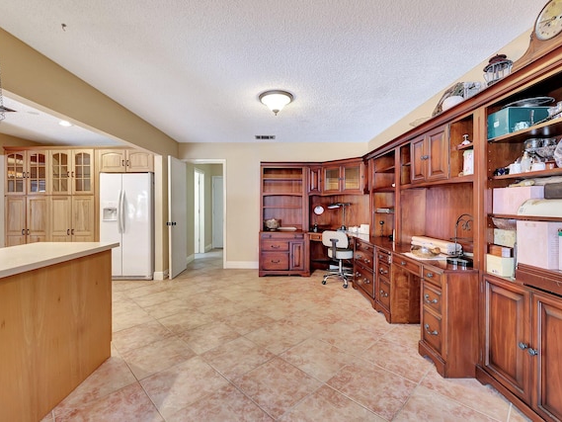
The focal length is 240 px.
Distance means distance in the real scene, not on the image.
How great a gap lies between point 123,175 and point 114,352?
9.65ft

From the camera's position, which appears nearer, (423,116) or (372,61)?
(372,61)

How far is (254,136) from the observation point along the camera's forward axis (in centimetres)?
440

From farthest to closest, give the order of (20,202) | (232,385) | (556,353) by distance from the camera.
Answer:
(20,202) > (232,385) > (556,353)

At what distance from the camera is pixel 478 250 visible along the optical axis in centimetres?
181

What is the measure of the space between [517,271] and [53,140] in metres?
6.57

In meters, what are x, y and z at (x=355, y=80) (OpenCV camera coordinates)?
(0.75, -1.33, 2.46)

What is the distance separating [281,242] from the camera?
4.37 m

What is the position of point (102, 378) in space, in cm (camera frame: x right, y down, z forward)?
(-135, 126, 176)

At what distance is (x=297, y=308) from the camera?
3006mm

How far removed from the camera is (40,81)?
6.39ft

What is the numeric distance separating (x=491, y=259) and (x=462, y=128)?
113cm

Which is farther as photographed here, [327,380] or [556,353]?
[327,380]

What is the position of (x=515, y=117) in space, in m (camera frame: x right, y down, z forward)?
(1.52, -0.61, 1.60)

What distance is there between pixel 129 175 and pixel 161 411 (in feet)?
12.0

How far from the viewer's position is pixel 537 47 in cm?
141

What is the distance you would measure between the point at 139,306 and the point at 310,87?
3.38m

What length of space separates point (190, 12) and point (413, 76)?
2.07 metres

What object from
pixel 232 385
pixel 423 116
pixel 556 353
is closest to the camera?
pixel 556 353

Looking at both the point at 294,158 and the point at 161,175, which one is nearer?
the point at 161,175

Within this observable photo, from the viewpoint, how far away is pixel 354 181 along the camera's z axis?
426 cm

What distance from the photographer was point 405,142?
2.78 metres

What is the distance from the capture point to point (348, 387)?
170 cm
